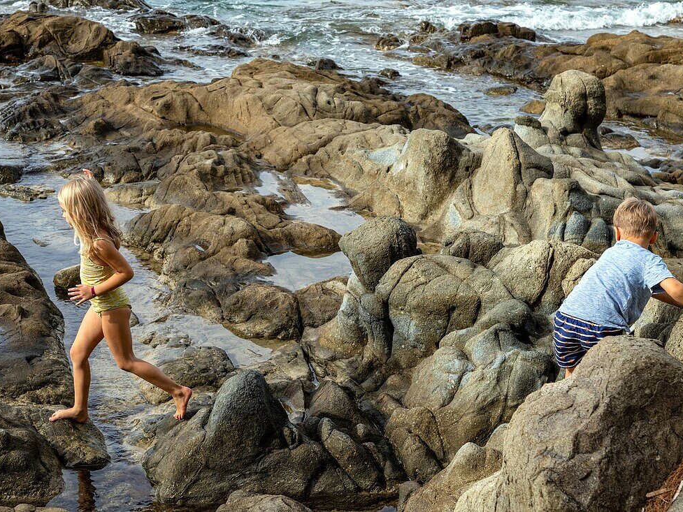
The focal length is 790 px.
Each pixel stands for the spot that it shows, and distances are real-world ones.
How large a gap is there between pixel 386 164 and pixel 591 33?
74.3 feet

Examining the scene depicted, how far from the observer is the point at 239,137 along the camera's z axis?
647 inches

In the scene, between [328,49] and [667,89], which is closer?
[667,89]

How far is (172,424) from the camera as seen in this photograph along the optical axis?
623cm

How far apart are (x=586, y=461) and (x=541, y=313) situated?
400cm

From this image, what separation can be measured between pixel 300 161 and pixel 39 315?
7.28 m

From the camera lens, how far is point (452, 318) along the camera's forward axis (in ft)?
24.9

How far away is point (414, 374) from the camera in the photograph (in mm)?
7187

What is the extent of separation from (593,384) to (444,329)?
12.7 ft

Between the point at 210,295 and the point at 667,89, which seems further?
the point at 667,89

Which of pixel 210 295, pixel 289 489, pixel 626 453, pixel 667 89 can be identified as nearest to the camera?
pixel 626 453

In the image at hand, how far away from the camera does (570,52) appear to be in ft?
83.3

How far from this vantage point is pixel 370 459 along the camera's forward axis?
601cm

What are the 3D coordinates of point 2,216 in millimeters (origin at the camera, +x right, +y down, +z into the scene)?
(-5255, -607, 12267)

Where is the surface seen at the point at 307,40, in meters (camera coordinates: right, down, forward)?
(-1.24, -7.99, 29.29)

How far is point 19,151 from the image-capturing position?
15666 mm

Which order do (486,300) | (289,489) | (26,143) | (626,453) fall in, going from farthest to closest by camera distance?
(26,143), (486,300), (289,489), (626,453)

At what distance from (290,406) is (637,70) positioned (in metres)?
18.9

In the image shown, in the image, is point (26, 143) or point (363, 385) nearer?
point (363, 385)

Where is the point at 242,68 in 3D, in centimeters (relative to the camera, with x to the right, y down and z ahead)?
(-242, -461, 1943)

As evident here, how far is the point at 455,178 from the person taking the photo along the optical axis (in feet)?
38.0

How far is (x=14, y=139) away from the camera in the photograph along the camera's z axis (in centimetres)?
1632

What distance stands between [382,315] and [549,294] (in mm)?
1624
